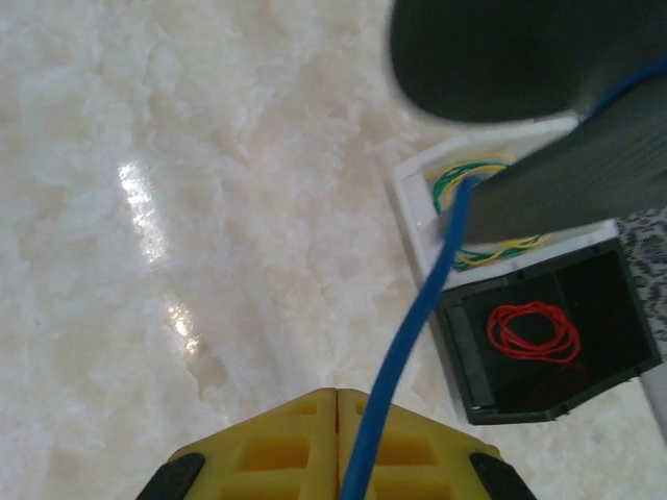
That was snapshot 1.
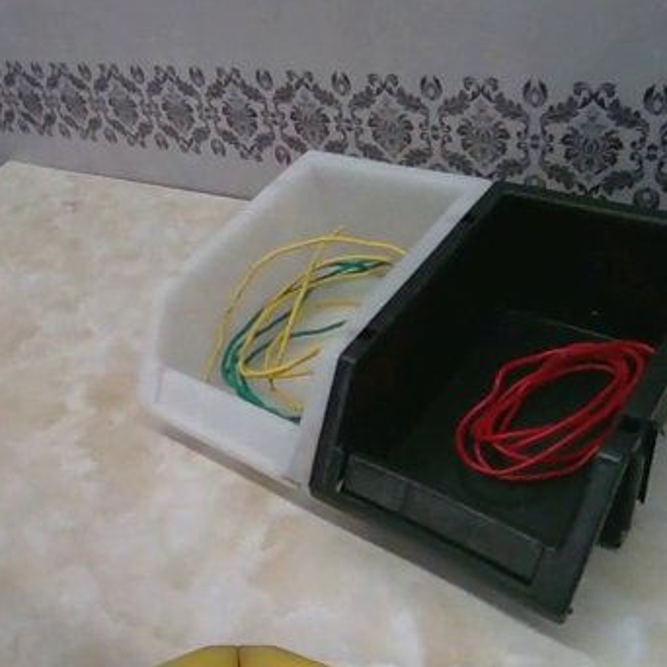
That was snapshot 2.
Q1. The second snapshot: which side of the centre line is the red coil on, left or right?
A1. right

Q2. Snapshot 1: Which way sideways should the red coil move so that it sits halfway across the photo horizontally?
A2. left

